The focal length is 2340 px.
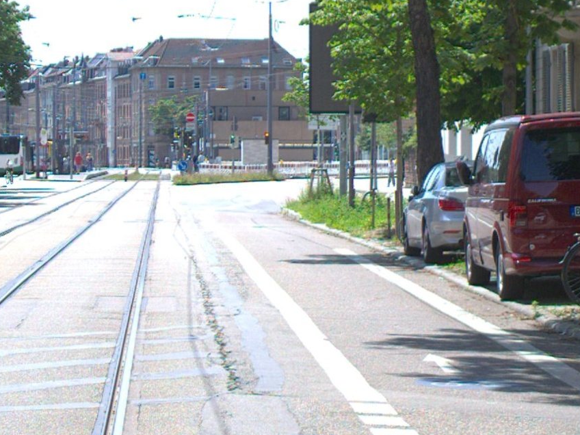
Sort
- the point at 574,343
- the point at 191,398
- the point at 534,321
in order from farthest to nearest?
the point at 534,321 → the point at 574,343 → the point at 191,398

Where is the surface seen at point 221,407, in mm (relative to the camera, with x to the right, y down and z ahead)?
(-424, 1175, 14647)

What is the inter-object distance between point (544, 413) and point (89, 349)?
4.96 meters

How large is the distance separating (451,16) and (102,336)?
86.9ft

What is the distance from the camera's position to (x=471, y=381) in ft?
56.6

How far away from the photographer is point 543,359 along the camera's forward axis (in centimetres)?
1929

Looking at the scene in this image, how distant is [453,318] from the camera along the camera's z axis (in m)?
23.8

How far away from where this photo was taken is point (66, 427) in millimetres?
13324

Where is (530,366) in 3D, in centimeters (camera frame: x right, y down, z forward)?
(189, 117, 1859)

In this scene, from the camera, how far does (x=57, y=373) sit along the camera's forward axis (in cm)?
1650

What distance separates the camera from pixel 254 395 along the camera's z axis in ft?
50.9

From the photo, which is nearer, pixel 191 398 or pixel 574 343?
pixel 191 398

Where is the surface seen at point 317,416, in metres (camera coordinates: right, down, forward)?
(0.17, 1.19, 14.20)

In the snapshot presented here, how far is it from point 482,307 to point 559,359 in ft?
23.0

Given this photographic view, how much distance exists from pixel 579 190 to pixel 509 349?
5.01 meters

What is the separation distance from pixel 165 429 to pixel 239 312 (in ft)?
34.8

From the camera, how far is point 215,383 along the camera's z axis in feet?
53.0

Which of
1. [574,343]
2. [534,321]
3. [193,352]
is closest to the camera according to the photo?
[193,352]

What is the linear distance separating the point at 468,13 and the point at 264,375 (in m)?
24.3

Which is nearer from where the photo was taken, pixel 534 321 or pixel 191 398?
pixel 191 398

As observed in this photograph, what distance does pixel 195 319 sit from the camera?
2279 centimetres

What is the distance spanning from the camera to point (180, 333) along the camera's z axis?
2091 cm
